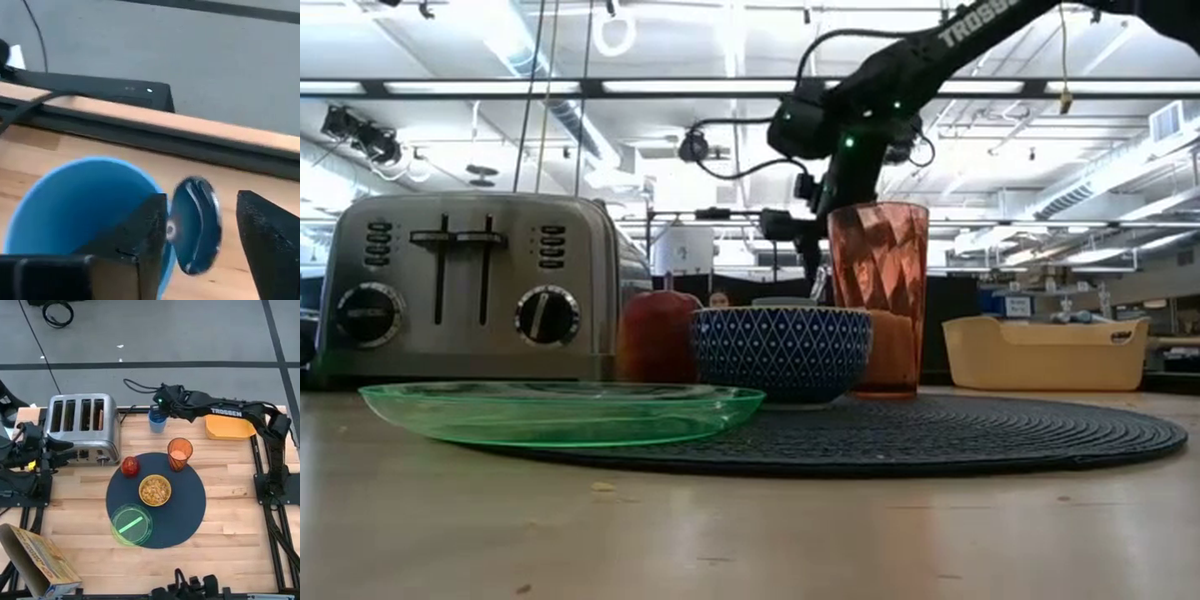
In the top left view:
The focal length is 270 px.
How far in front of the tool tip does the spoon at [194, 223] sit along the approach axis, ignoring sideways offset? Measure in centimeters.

1.7

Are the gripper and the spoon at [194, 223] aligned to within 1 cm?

nope

